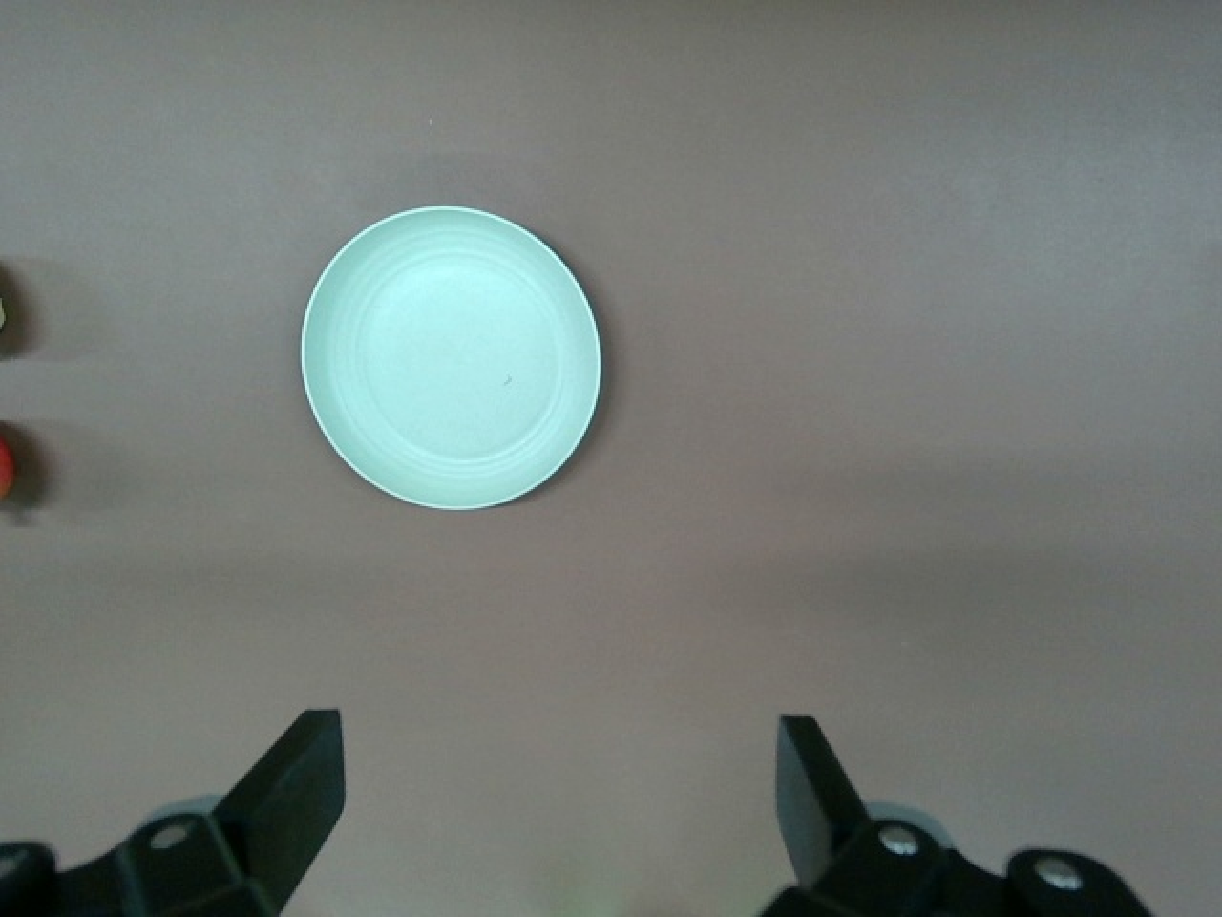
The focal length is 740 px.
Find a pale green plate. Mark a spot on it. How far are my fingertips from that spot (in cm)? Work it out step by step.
Where the fingertips would meet: pixel (567, 730), depth ~ 16.4 cm
Pale green plate: pixel (451, 362), depth ~ 57.2 cm
Forward = object depth - fingertip depth = 57.2 - 16.4 = 40.8 cm
Right of the fingertips ~ -11.6 cm
Down from the fingertips ~ -13.7 cm
Total distance = sqrt(forward**2 + right**2 + down**2) = sqrt(40.8**2 + (-11.6)**2 + (-13.7)**2) = 44.6 cm
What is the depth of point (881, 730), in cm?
61.8
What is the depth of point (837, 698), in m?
0.614
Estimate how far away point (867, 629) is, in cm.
60.2
